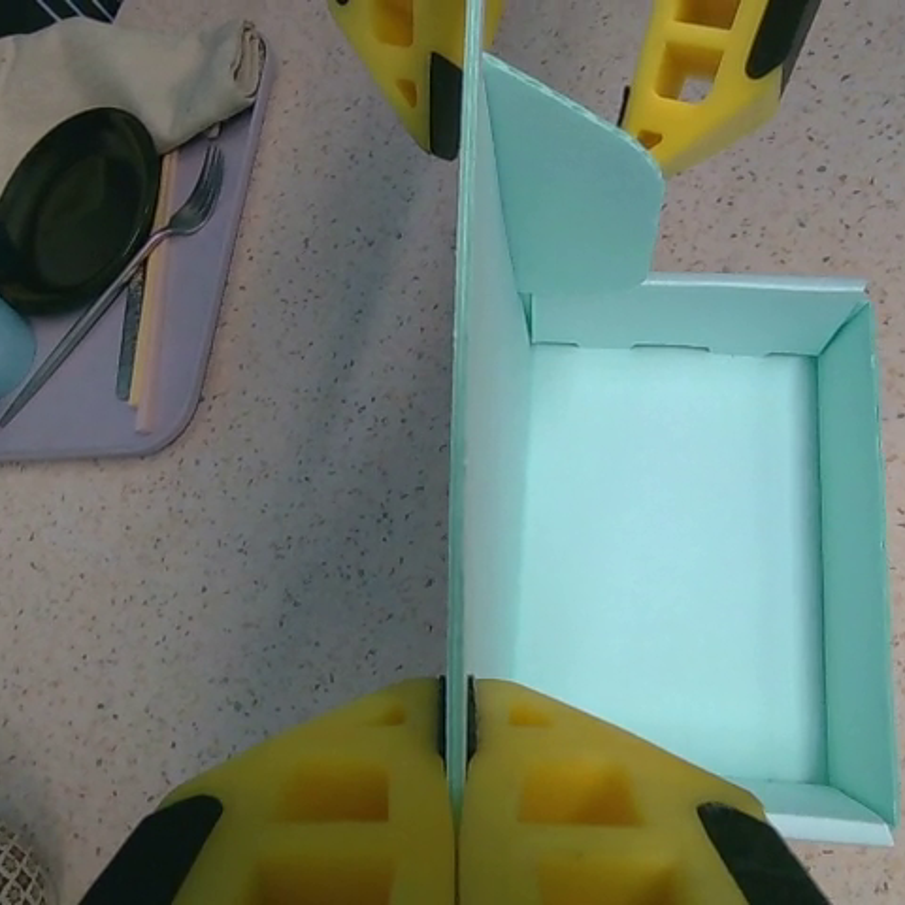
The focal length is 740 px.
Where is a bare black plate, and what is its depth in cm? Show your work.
Pixel: (72, 204)
Opposite edges: (4, 297), (144, 126)
Size in pixels = sqrt((144 - 4)^2 + (297 - 126)^2) = 221 px
Real size ≈ 14.5 cm
Distance = focal length * real size / size in pixels = 740 * 14.5 / 221 = 48.6 cm
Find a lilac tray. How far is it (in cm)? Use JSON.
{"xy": [27, 428], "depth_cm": 45.9}
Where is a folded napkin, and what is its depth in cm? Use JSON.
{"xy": [91, 76], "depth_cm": 49.5}
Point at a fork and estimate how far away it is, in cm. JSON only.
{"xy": [187, 219], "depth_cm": 46.2}
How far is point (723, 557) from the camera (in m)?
0.234
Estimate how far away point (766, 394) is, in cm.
24.4
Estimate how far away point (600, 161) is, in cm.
14.1
